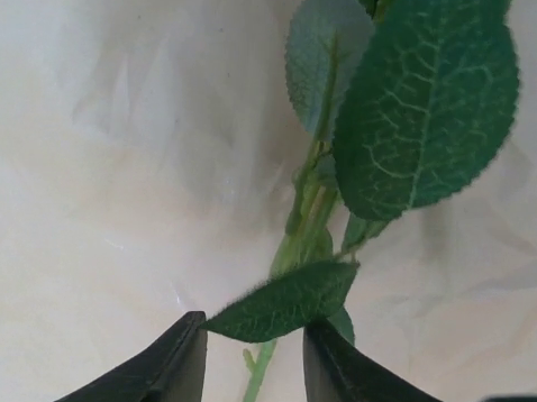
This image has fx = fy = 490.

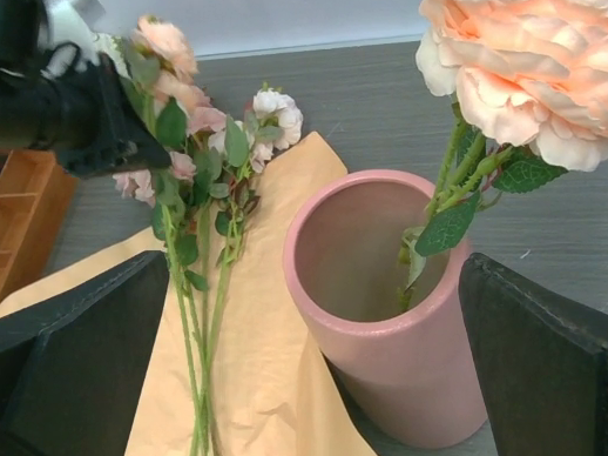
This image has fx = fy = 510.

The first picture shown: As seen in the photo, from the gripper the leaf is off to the right.
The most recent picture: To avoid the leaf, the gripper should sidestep left.
